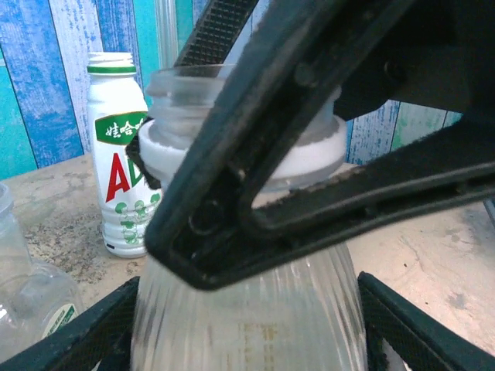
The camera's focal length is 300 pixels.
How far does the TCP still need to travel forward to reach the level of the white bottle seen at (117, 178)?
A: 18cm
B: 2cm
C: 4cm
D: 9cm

A: 18cm

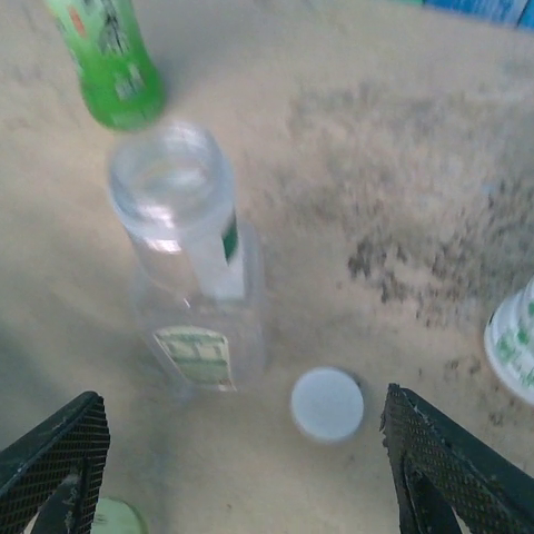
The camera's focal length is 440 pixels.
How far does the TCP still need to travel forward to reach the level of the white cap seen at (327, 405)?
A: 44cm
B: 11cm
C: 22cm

B: 11cm

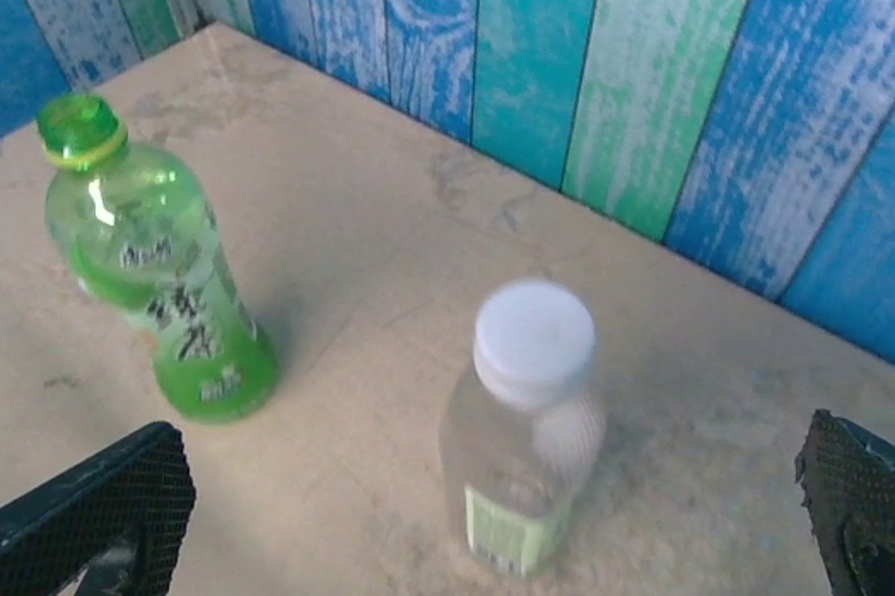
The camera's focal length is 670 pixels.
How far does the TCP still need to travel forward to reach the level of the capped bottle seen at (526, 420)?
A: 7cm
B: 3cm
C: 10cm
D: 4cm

C: 10cm

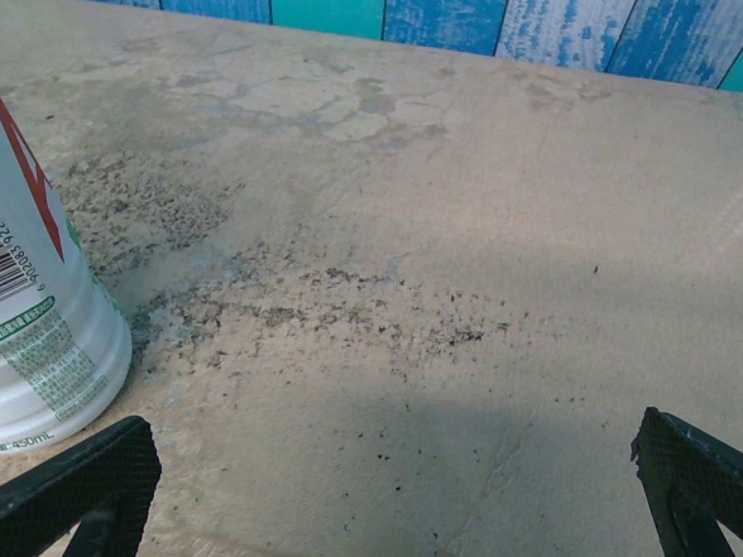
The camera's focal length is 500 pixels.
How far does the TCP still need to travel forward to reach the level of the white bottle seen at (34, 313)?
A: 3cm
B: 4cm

B: 4cm

